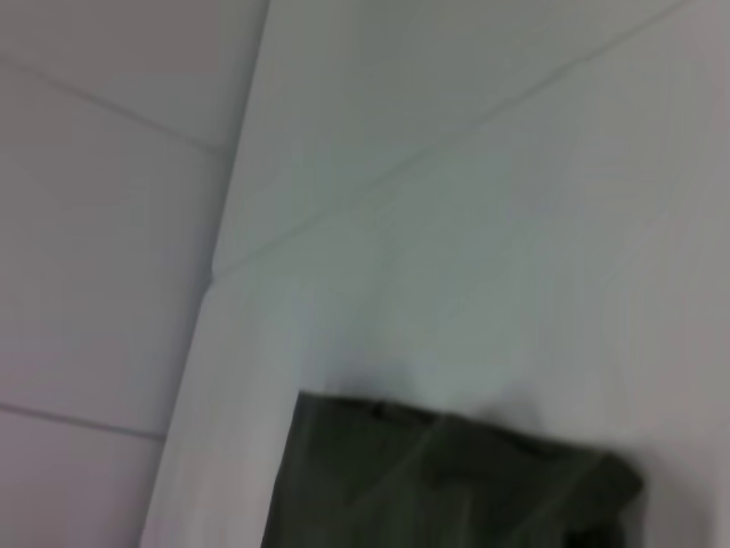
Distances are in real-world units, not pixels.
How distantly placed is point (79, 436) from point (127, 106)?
41.5cm

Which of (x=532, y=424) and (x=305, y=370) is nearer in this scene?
(x=532, y=424)

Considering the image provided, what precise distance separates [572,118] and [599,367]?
0.486 ft

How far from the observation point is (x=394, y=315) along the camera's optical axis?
1.558ft

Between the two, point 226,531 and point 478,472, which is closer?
point 478,472

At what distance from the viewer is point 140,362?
833 mm

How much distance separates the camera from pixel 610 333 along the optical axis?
0.32 m

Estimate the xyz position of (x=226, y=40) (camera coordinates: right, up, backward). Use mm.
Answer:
(-208, 339, -1000)

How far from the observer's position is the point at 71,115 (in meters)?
0.86

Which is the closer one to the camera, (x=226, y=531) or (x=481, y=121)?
(x=481, y=121)

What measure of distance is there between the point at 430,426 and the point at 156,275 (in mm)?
580

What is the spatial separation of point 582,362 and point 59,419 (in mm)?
639

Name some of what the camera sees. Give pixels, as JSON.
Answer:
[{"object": "shirt", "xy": [434, 491]}]

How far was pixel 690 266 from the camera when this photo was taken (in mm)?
294

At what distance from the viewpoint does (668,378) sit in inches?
11.22

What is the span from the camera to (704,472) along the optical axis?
0.26m

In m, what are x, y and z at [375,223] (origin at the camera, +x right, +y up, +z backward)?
(0.003, 0.042, -0.541)

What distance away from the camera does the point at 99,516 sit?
774 mm
